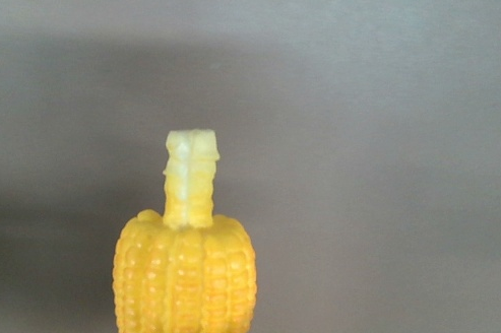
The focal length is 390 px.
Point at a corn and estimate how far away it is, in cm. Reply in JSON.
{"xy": [183, 273], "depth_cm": 11.9}
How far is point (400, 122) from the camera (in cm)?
27.8
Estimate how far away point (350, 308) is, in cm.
34.4
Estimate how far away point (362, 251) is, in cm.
32.1
